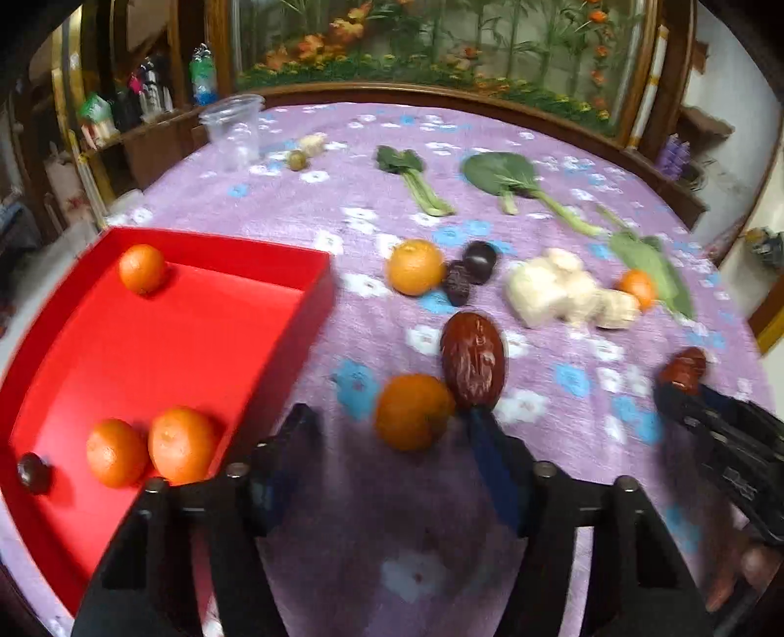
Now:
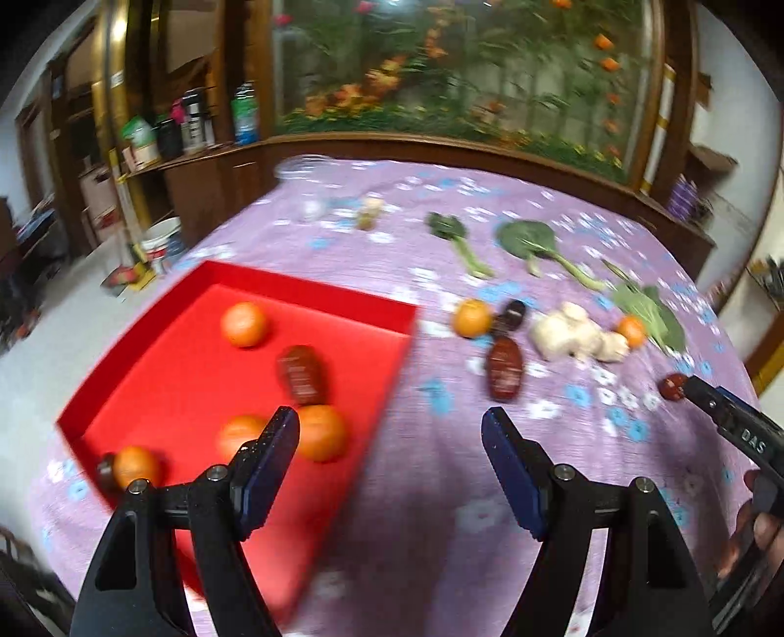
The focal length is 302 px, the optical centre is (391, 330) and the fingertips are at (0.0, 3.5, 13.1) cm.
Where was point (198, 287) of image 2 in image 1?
[104, 260]
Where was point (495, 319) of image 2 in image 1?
[451, 268]
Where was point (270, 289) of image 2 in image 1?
[161, 250]
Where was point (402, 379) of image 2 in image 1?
[308, 361]
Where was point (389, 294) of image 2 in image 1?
[307, 242]
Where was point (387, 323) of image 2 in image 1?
[285, 278]
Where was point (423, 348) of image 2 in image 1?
[343, 314]
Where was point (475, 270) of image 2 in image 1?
[429, 207]
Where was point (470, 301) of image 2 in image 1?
[413, 243]
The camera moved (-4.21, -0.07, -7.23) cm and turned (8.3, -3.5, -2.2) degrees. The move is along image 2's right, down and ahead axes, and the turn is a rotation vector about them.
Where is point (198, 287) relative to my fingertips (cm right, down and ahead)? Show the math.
In image 1: (104, 260)
Lens distortion: too large to triangulate
Depth by eye ≈ 26.6 cm
Right of the camera ≈ -20.2 cm
Down from the camera ≈ -4.4 cm
Offset = (right, down, depth) − fingertips = (-20.2, -4.4, 26.6) − (0.0, 3.5, 13.1) = (-20.2, -7.9, 13.5) cm
Would the fingertips close on that exact spot? no
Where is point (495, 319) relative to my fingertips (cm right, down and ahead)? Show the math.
In image 1: (451, 268)
Lens distortion: too large to triangulate
Depth by eye ≈ 24.2 cm
Right of the camera ≈ 8.7 cm
Down from the camera ≈ -0.9 cm
Offset = (right, down, depth) − fingertips = (8.7, -0.9, 24.2) − (0.0, 3.5, 13.1) = (8.7, -4.4, 11.1) cm
Would the fingertips close on that exact spot? no
